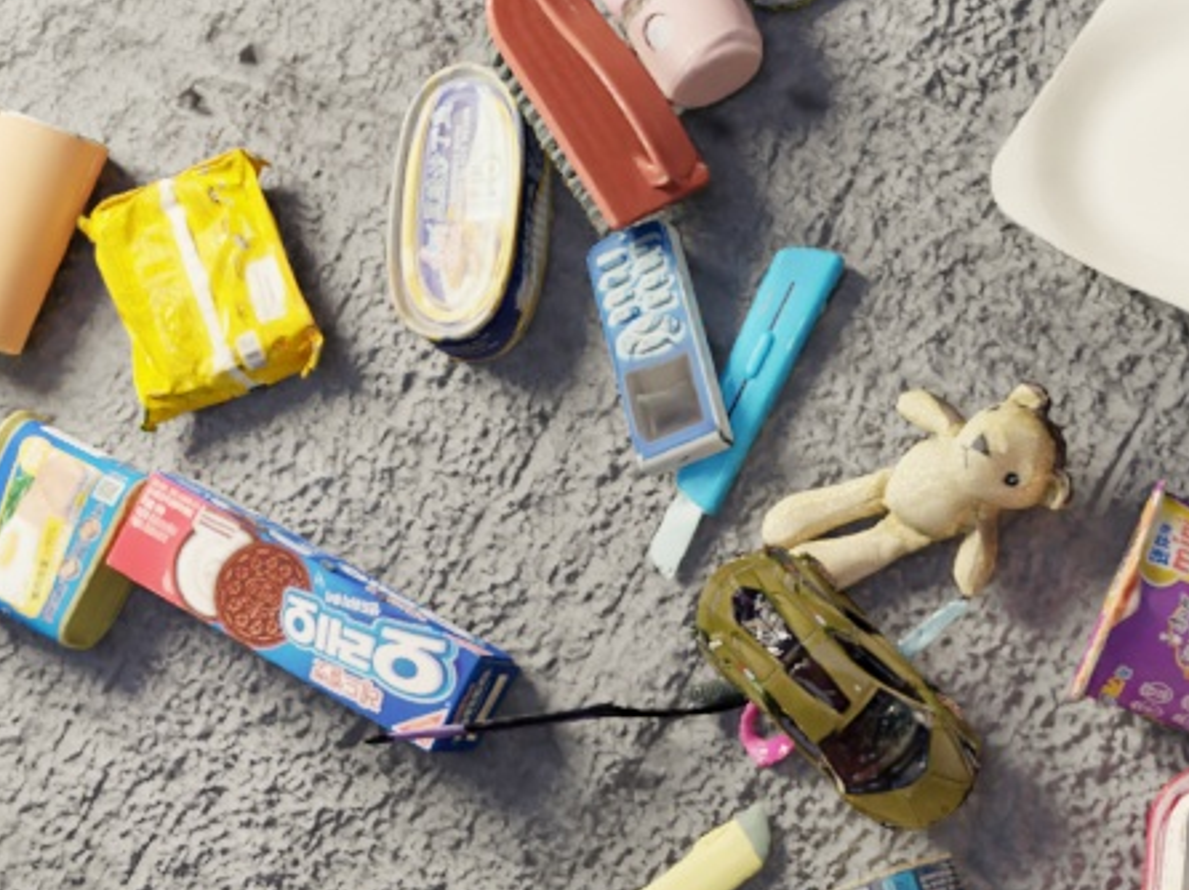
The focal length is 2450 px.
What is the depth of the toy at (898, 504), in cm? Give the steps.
Edge pixels: (835, 584), (1049, 398)
Physical size parallel to the image plane ≈ 13.6 cm
Size in pixels = sqrt((1049 - 835)^2 + (584 - 398)^2) = 284 px
Depth = focal length * physical size / size in pixels = 2450 * 13.6 / 284 = 117.3 cm
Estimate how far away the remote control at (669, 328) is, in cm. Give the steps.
Edge pixels: (622, 227), (687, 463)
Physical size parallel to the image plane ≈ 12.3 cm
Size in pixels = sqrt((687 - 622)^2 + (463 - 227)^2) = 245 px
Depth = focal length * physical size / size in pixels = 2450 * 12.3 / 245 = 123.0 cm
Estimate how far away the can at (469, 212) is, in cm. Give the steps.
Edge pixels: (487, 66), (458, 359)
Physical size parallel to the image plane ≈ 15.1 cm
Size in pixels = sqrt((487 - 458)^2 + (359 - 66)^2) = 294 px
Depth = focal length * physical size / size in pixels = 2450 * 15.1 / 294 = 125.8 cm
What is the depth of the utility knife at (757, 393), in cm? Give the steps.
Edge pixels: (818, 249), (654, 567)
Physical size parallel to the image plane ≈ 17.9 cm
Size in pixels = sqrt((818 - 654)^2 + (567 - 249)^2) = 358 px
Depth = focal length * physical size / size in pixels = 2450 * 17.9 / 358 = 122.5 cm
